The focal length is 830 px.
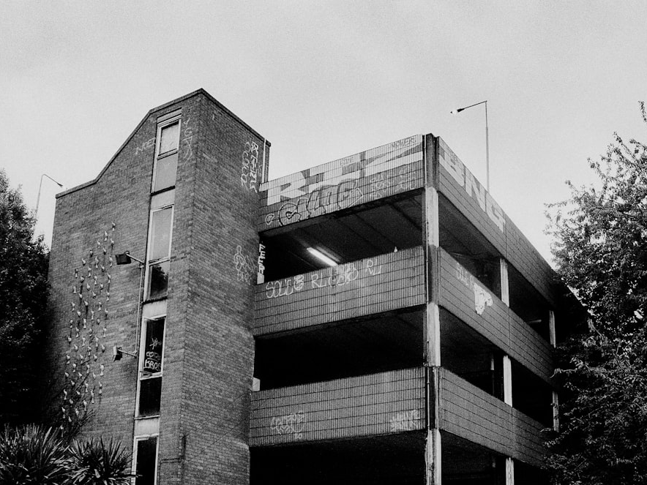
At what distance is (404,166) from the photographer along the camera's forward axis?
57.4 ft

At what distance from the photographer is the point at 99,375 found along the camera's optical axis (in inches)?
701

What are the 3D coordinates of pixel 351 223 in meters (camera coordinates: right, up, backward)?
(0.66, 0.44, -19.35)

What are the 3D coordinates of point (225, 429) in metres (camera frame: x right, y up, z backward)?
(-2.02, -3.86, -17.14)

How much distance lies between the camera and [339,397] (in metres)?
16.8

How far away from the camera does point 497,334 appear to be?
1907cm

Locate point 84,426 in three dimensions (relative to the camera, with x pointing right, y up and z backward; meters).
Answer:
(-5.06, -3.89, -17.55)

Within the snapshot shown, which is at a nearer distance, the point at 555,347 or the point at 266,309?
the point at 266,309

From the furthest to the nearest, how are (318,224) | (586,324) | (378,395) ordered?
1. (586,324)
2. (318,224)
3. (378,395)

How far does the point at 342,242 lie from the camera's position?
2068 cm

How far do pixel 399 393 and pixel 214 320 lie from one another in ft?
13.8

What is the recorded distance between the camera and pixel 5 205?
18441 mm

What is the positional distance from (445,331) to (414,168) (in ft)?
13.3

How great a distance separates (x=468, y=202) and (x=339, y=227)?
309 centimetres

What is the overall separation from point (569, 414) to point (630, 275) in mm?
3872

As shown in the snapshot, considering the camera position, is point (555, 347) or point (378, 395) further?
point (555, 347)

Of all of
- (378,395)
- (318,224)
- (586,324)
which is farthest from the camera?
(586,324)

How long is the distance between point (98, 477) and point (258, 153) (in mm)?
8572

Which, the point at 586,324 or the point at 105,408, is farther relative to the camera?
the point at 586,324

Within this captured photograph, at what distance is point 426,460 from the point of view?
50.1 feet

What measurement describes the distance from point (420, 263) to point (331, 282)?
219 centimetres

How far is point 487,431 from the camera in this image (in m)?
17.7

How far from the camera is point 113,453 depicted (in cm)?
1502
